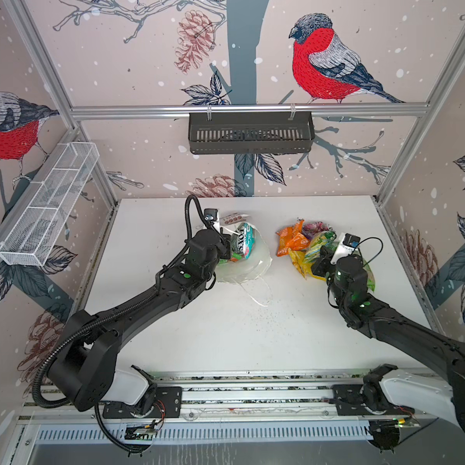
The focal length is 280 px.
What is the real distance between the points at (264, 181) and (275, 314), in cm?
56.2
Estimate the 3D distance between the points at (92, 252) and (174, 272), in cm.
65.3
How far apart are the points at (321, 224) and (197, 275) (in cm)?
57.6
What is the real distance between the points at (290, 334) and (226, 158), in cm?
68.5
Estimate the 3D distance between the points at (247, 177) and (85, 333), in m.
0.871
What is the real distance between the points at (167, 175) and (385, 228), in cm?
91.0
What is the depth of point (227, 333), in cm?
87.5
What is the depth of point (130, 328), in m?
0.590
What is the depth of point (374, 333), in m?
0.595
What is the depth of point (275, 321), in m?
0.886
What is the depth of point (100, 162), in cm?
111.3
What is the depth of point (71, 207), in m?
0.792
